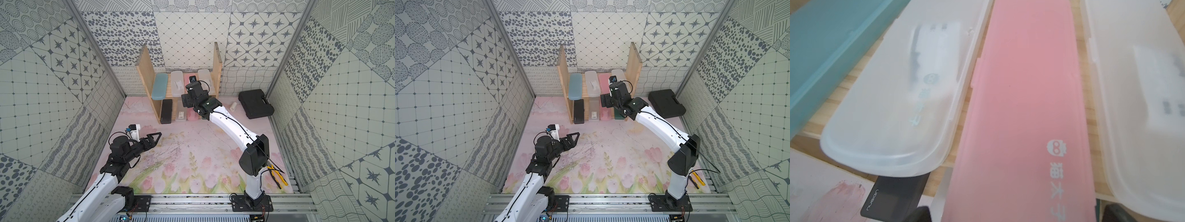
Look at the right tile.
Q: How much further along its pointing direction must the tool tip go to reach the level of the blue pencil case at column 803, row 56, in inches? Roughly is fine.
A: Roughly 3 in
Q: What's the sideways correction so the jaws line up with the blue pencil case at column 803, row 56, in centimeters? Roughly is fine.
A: Left: 16 cm
